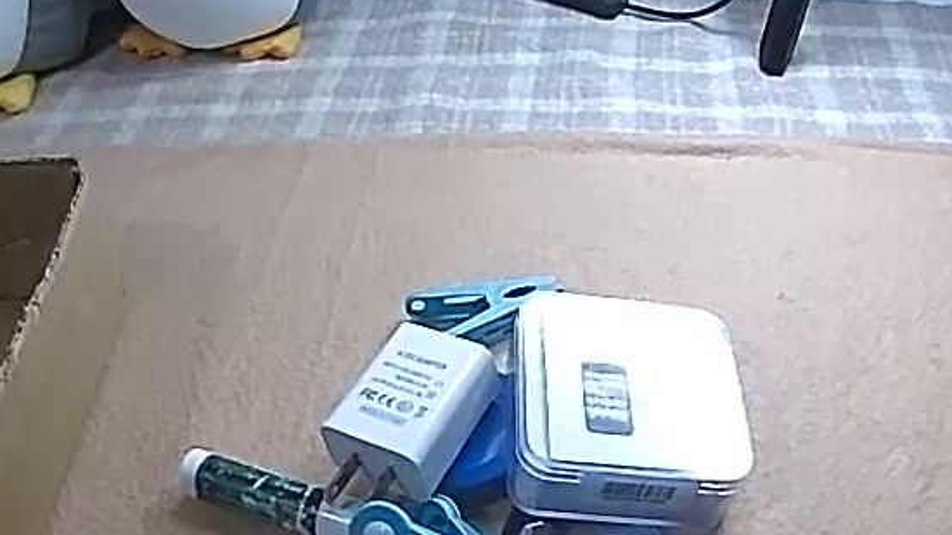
How far should the jaws open to grab the white charger?
Answer: ~0.038 meters
